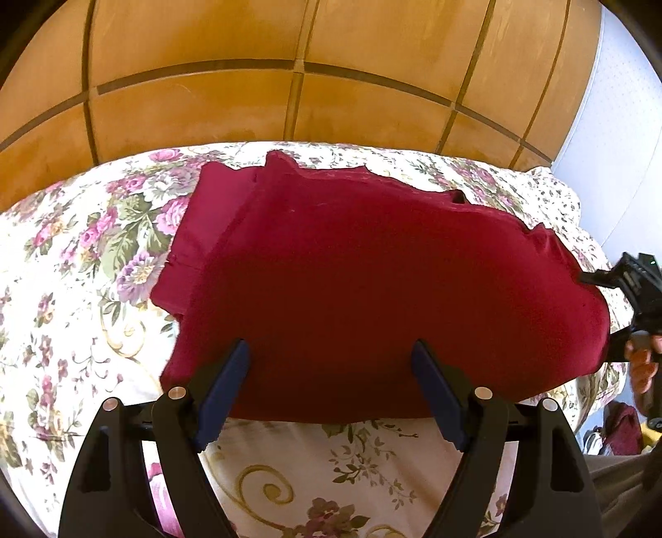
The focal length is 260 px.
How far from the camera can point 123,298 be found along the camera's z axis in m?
0.150

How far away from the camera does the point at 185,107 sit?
0.301 m

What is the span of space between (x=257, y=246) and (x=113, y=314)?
12.6 cm

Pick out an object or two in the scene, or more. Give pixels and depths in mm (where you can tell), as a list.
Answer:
- floral bedspread [83, 257]
- dark red garment [372, 282]: 149 mm
- wooden panelled wall [290, 83]: 336 mm

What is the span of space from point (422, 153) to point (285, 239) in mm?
421

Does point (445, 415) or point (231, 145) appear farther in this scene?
point (231, 145)

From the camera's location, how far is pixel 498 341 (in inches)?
5.37

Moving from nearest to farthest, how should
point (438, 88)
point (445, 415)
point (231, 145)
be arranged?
point (445, 415), point (231, 145), point (438, 88)

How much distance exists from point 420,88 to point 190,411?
23.38 inches

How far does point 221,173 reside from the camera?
223 mm

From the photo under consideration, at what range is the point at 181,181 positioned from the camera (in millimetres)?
238

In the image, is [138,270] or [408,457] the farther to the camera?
[138,270]

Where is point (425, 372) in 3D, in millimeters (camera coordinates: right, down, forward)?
(39, 40, 96)

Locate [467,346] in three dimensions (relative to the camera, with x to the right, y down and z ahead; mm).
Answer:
(82, 42, 134)

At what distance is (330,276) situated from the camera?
14.7cm

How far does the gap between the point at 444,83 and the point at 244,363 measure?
0.614m

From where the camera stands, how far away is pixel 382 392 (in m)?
0.119

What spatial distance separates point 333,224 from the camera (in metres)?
0.172
